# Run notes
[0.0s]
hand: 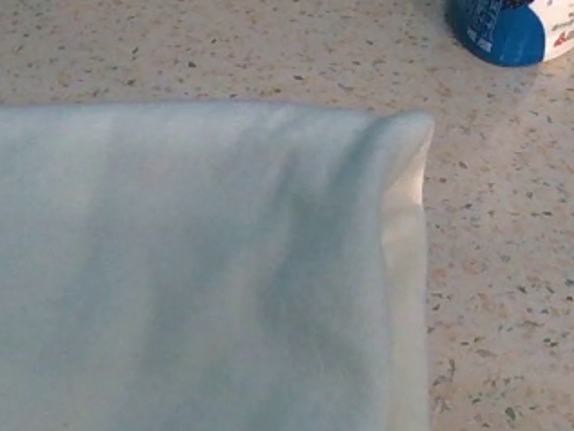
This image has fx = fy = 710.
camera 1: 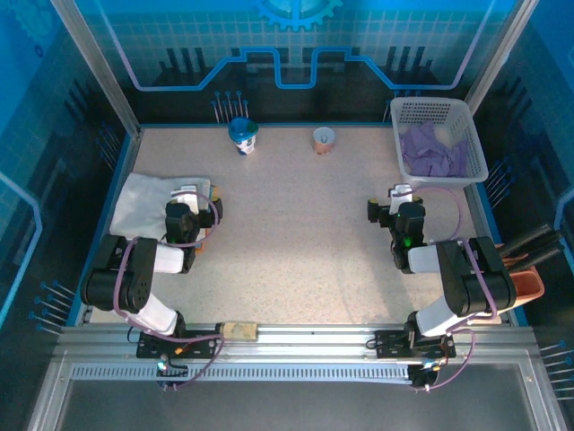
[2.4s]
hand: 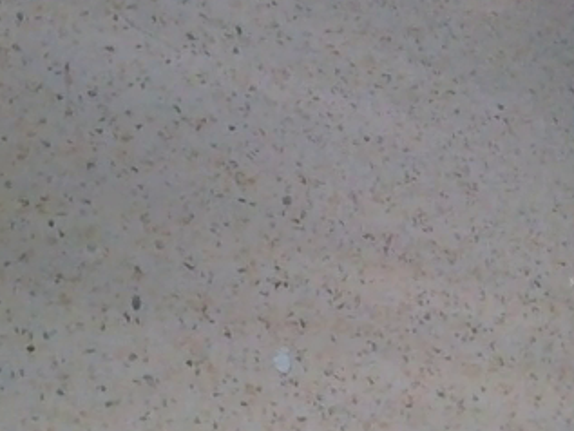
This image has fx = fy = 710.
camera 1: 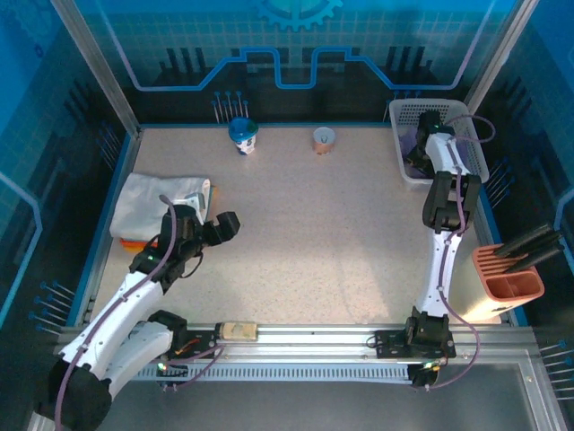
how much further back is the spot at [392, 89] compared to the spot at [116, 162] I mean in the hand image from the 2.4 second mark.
Roughly 98 mm.

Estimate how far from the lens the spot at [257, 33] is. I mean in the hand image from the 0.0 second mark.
I'd say 318 mm.

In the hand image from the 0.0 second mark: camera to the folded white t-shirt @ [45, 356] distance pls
Close to 98 mm.

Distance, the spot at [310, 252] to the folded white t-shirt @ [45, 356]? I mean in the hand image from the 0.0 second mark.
Approximately 41 mm.

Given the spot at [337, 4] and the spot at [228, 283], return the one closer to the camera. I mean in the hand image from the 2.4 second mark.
The spot at [228, 283], it seems.

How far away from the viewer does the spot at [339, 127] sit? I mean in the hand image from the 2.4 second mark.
Around 339 mm.

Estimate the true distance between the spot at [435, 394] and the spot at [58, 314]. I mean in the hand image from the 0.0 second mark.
That's roughly 121 mm.

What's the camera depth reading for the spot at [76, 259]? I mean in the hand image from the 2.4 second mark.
248 mm.

